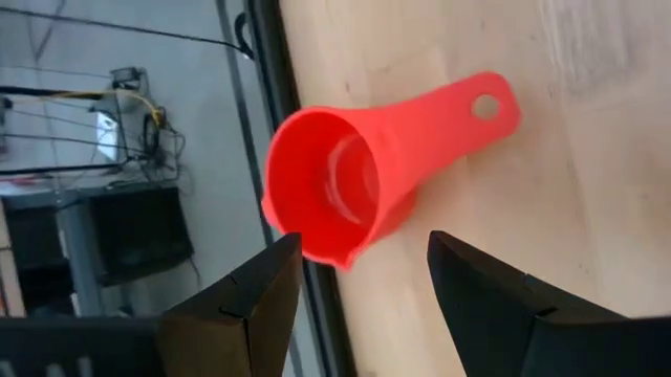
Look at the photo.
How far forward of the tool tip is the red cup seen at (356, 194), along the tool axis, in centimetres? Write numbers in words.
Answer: Eleven centimetres.
